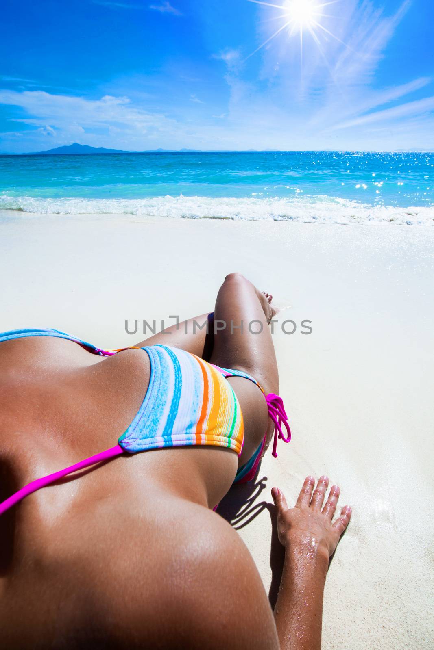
Looking through the camera, the bikini tie knot located at [278, 420] is about 0.691 meters away.
